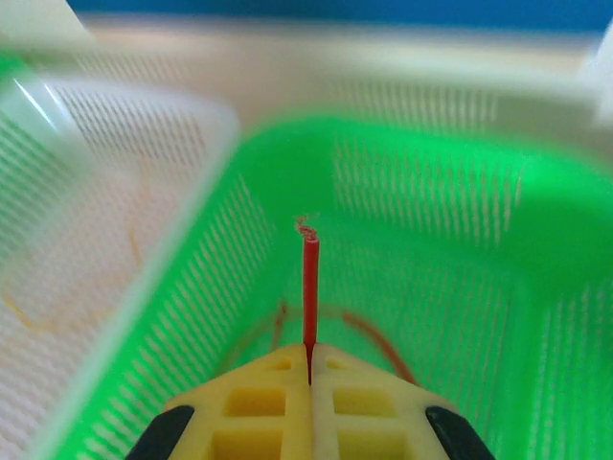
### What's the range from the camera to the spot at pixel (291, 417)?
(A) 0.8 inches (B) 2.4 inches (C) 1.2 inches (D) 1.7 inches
B

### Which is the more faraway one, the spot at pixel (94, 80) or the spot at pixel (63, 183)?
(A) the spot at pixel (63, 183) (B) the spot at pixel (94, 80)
A

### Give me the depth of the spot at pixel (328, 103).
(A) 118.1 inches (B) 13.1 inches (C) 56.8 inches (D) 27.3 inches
B

